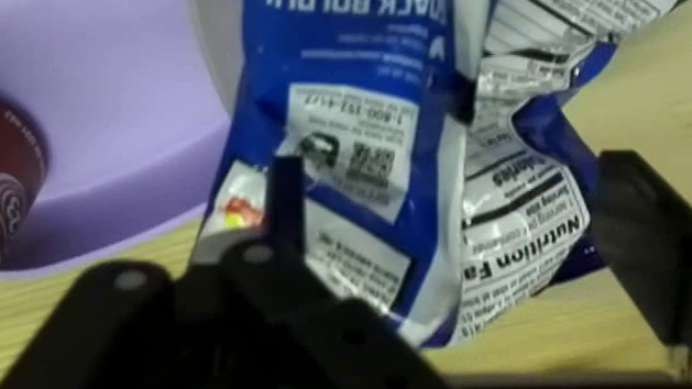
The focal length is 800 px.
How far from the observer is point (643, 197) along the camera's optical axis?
147 mm

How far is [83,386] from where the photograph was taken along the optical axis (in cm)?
9.4

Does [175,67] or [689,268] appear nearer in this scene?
[689,268]

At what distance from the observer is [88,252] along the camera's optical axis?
29.7cm

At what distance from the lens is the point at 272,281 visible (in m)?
0.113

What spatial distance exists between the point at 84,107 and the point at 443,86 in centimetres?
18.5

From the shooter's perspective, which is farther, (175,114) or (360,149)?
(175,114)

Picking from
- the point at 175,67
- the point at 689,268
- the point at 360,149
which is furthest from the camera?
the point at 175,67

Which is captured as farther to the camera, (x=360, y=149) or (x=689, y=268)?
(x=360, y=149)

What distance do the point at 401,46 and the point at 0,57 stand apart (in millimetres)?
189

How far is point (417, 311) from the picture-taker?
0.511 ft

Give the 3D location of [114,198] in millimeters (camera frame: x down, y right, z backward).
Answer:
(1, -90, -310)

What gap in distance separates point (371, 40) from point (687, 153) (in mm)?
146

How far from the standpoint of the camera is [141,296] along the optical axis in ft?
0.360

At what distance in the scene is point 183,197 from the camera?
0.294 metres

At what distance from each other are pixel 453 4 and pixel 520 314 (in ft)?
0.781

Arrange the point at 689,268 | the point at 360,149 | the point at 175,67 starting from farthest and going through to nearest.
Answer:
the point at 175,67 > the point at 360,149 > the point at 689,268

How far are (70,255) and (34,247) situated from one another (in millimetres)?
18

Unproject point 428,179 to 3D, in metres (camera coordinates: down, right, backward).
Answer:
(-0.003, 0.016, -0.154)

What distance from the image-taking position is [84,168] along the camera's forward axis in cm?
30.9

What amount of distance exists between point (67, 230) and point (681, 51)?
0.751ft

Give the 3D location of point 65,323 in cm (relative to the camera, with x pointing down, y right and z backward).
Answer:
(1.7, -3.6, -10.4)

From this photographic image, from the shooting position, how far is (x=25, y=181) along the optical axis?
27.9cm
